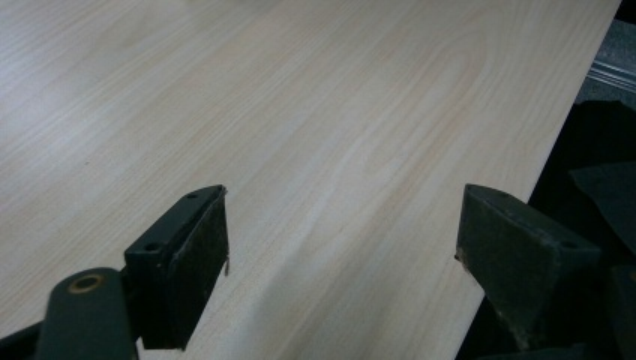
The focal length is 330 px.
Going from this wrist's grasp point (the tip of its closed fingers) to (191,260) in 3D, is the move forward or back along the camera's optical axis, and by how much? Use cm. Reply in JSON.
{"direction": "back", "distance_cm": 3.8}

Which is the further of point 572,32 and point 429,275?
point 572,32

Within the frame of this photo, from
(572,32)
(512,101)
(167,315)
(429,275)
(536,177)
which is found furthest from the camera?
(572,32)

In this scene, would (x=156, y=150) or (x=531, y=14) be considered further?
(x=531, y=14)

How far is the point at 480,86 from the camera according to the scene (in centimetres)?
18.1

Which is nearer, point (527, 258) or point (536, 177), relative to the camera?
point (527, 258)

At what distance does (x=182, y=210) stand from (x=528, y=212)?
3.34 inches

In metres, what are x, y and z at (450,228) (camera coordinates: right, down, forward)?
(0.057, 0.021, 0.140)

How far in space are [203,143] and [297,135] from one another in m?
0.049

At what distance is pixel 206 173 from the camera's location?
158 millimetres

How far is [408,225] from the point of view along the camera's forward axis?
14.2 centimetres

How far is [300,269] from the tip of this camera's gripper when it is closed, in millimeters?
39

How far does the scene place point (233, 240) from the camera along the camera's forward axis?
14.1 centimetres

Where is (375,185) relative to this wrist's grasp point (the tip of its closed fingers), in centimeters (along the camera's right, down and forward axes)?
(1.7, -0.5, 3.8)

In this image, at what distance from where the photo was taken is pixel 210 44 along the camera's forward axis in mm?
206

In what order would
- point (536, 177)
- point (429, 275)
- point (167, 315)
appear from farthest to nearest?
point (536, 177) → point (429, 275) → point (167, 315)

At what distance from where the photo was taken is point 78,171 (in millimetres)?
161

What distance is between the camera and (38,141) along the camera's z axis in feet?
0.562

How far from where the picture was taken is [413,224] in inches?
5.59

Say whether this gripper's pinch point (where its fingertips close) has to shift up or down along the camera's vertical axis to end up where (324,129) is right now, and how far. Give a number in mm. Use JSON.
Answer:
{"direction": "up", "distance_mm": 34}

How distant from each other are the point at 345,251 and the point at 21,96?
0.676 feet

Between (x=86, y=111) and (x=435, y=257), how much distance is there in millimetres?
197

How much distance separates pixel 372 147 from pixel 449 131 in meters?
0.041

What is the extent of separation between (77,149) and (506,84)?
0.234 metres

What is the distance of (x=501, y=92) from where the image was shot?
0.178 meters

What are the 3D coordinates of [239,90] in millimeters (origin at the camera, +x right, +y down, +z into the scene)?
(-45, -51, 185)

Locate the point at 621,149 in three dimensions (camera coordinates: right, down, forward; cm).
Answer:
(24.7, -2.5, 26.3)
